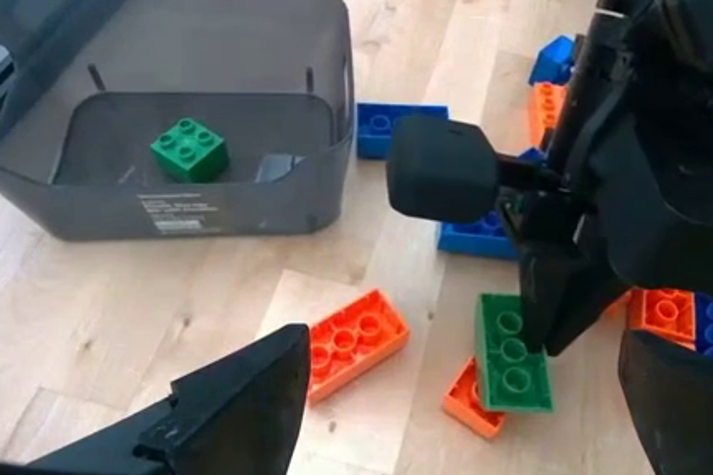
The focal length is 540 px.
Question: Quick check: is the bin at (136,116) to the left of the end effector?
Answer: Yes.

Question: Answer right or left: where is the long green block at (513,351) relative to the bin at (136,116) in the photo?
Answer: Right.

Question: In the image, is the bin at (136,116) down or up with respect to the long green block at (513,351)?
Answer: Up.

